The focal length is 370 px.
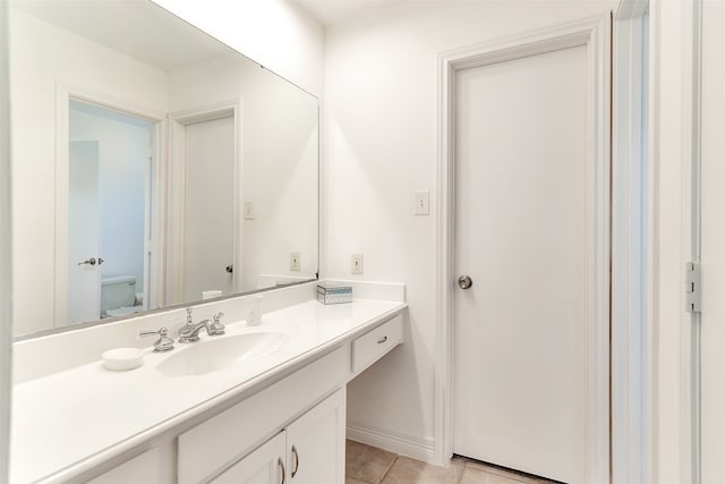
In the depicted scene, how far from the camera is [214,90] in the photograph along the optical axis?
146cm

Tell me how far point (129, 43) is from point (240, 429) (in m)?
1.20

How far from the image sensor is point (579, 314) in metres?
1.62

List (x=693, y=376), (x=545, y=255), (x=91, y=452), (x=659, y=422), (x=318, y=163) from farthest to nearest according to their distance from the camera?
(x=318, y=163) → (x=545, y=255) → (x=659, y=422) → (x=693, y=376) → (x=91, y=452)

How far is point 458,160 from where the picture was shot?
1849 mm

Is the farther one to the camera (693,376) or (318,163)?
(318,163)

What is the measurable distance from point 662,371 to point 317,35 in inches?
82.5

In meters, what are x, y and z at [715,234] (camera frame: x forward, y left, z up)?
(0.66, -0.63, 0.01)

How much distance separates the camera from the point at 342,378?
4.38 feet

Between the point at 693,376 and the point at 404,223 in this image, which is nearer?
the point at 693,376

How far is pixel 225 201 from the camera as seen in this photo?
4.99 ft

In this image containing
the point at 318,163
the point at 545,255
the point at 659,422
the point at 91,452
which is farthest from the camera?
the point at 318,163

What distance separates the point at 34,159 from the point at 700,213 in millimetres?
1515

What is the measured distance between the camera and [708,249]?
2.25ft

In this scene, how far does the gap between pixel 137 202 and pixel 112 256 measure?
0.63 feet

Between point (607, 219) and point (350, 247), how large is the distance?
1.19 metres

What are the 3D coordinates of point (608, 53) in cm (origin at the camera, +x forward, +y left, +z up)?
(147, -99, 76)

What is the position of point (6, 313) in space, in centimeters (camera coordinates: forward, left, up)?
(29, 28, -6)

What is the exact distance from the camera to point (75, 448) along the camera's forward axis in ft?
2.00

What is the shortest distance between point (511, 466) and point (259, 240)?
1599mm

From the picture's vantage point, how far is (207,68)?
4.64ft

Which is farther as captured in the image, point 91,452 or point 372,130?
point 372,130

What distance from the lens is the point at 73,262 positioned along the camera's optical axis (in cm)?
103
